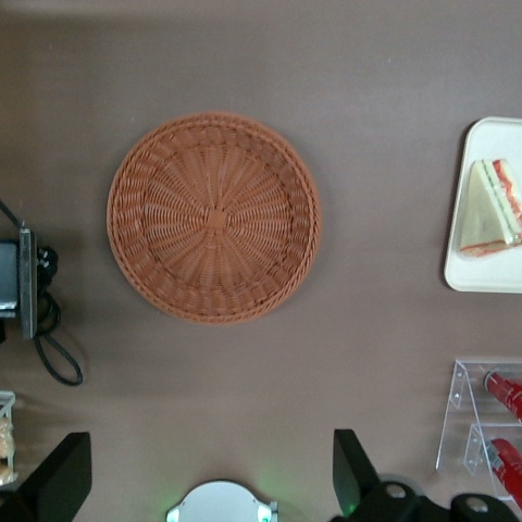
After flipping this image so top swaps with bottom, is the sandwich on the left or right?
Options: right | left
right
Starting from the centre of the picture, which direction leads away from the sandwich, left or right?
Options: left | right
left
